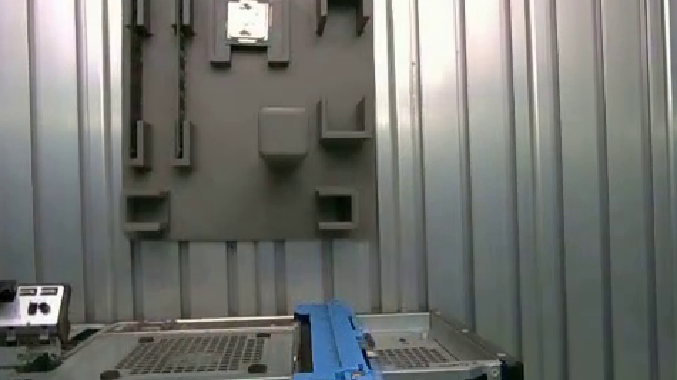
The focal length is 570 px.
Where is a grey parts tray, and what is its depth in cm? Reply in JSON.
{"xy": [250, 73], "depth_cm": 46.2}
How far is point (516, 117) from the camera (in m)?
0.480
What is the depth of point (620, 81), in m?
0.484
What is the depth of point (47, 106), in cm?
46.7
